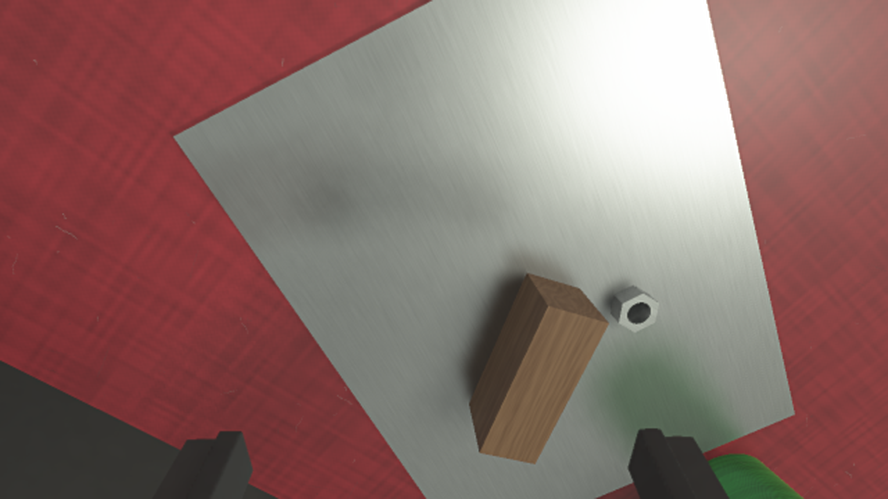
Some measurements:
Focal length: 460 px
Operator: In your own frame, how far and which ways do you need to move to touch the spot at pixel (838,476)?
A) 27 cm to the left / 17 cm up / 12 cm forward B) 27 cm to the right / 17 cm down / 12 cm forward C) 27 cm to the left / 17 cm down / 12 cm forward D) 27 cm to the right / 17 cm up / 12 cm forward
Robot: B)
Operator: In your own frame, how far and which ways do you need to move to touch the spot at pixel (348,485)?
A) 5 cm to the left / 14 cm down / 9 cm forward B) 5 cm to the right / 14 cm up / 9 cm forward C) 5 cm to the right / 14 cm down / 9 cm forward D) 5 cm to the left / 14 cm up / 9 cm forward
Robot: A)
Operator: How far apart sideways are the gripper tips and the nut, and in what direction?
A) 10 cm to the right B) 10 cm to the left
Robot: A)
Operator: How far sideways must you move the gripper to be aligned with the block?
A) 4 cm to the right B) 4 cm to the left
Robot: A)
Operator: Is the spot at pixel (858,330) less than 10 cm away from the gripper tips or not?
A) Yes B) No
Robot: B)
